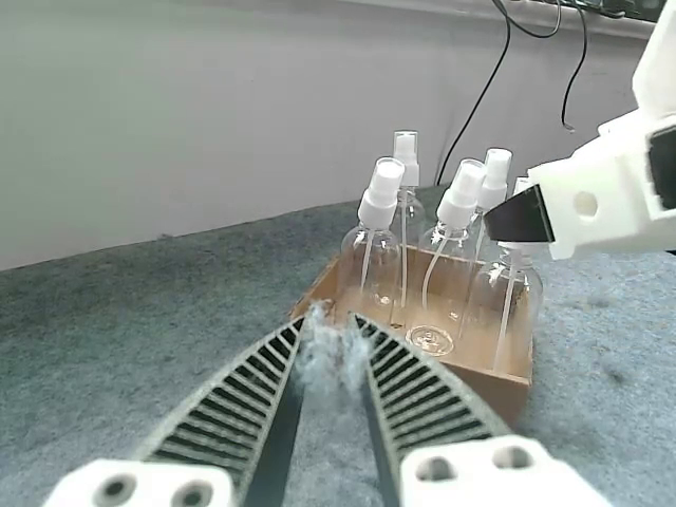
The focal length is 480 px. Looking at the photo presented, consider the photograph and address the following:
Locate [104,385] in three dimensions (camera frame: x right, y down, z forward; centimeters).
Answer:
(-15.8, 9.1, 32.5)

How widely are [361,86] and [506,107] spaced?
10.85 inches

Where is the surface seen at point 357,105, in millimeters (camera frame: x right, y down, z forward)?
(26, -187, 614)

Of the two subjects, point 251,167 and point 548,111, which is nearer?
point 251,167

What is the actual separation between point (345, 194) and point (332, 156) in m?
0.065

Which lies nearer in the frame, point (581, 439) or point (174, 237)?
point (581, 439)

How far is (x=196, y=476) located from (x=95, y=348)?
329mm

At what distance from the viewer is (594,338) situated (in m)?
0.456

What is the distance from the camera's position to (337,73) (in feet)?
1.895

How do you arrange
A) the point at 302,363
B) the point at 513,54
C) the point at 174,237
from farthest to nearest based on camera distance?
the point at 513,54, the point at 174,237, the point at 302,363

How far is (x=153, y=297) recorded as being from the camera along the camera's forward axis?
0.435 metres

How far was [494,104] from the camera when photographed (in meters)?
0.733

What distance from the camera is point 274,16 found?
0.504 meters

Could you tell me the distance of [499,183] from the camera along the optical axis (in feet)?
1.146

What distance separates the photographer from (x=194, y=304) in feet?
1.413

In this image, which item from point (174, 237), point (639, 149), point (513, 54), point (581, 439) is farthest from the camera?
point (513, 54)

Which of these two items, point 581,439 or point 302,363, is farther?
point 581,439

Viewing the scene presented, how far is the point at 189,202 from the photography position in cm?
54.3

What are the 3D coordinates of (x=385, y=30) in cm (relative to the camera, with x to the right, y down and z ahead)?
(5.8, -26.9, 58.5)

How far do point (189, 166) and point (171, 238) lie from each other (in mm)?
89

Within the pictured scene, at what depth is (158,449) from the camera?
0.086m

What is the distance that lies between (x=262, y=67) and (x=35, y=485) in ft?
1.414

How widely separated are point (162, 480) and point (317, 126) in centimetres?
55.6
